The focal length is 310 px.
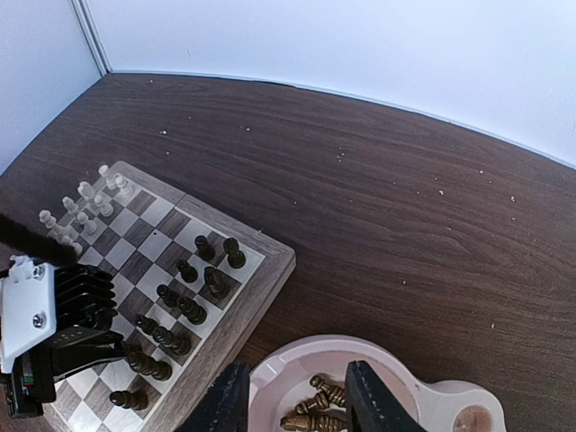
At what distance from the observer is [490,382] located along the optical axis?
0.698ft

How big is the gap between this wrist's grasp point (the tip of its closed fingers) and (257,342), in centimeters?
17.8

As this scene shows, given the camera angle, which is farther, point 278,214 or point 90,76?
point 90,76

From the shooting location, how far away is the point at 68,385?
7.88 inches

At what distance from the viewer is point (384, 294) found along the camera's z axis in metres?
0.277

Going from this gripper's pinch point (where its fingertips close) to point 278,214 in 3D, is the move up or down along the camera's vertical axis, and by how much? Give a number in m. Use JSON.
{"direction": "up", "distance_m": 0.053}

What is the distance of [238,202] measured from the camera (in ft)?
1.156

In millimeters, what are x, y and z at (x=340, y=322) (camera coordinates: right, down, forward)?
(44, 99, 264)

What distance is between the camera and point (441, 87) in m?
0.421

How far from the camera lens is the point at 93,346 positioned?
0.181 metres

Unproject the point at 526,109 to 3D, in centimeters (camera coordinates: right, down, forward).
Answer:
(38.0, -16.8, 37.3)

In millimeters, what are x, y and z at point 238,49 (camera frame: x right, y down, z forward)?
(-101, -307, 509)

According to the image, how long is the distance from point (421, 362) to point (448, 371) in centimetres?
2.9

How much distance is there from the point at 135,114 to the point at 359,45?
40.7cm

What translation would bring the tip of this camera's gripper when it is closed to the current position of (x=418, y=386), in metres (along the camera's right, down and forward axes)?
(0.088, 0.068, 0.088)

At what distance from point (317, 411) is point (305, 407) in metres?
0.011

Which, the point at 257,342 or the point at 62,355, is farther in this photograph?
the point at 257,342

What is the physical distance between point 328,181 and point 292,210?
60 millimetres

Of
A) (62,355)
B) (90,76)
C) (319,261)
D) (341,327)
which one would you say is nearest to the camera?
(62,355)

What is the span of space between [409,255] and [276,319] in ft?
0.491

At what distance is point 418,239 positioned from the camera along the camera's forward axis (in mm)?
311

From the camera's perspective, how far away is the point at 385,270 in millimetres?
293

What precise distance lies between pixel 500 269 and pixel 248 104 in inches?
17.01

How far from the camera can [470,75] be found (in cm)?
38.3

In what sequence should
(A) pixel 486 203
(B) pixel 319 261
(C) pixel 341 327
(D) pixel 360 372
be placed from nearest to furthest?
1. (D) pixel 360 372
2. (C) pixel 341 327
3. (B) pixel 319 261
4. (A) pixel 486 203

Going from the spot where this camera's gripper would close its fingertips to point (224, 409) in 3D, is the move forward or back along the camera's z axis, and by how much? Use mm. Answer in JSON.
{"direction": "back", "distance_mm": 27}

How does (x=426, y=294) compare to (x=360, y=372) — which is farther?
(x=426, y=294)
